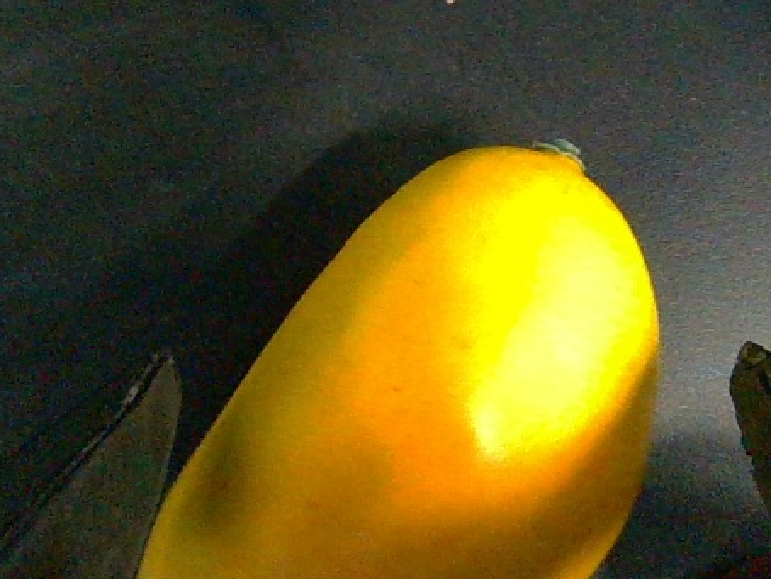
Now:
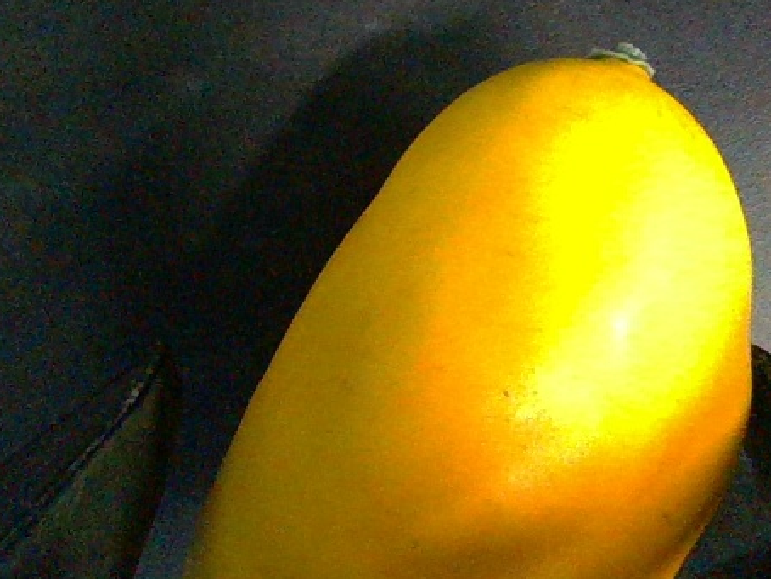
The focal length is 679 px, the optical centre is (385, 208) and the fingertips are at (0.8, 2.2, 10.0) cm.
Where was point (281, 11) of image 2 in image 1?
[239, 123]
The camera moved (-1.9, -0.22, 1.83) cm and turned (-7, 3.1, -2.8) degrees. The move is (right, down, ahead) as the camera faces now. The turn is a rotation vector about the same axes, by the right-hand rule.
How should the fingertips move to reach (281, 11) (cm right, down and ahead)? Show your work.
In image 1: (239, 123)
Lens distortion: small
With the camera's turn undone = (239, 123) rotated by (7, -3.1, 2.8) degrees = (203, 27)
Disparity in x = 203 - 281 = -78 px
Pixels from centre = 203 - 385 = -182 px
Depth = (focal length · move right - pixels from centre · move ahead) / disparity = (679 · (-1.9) - (-182) · 1.83) / (-78) = (-1290.1 - (-333.06)) / (-78) = -957.04 / (-78) = 12.3 cm
Right of the camera = (x - centre x) · depth / focal length = (281 - 385) · 12.3 / 679 = -1.9 cm
Down from the camera = (y - centre y) · depth / focal length = (11 - 208) · 12.3 / 679 = -3.6 cm
Offset = (right, down, depth) - fingertips = (-1.9, -3.6, 12.3) - (0.8, 2.2, 10.0) = (-2.7, -5.8, 2.3) cm
Is that point where the fingertips would close? no
